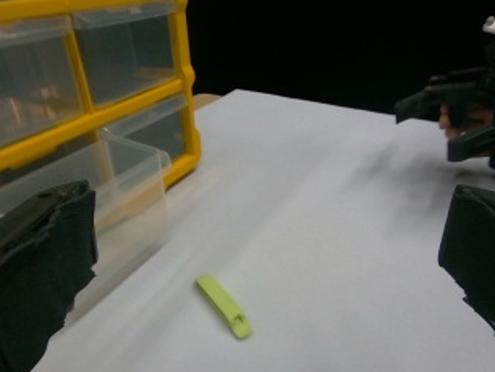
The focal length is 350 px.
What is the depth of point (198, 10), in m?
0.838
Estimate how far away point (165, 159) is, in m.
0.280
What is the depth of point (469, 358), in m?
0.234
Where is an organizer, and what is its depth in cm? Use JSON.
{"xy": [39, 94], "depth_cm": 27.3}
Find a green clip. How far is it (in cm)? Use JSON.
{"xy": [222, 306], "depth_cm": 26.2}
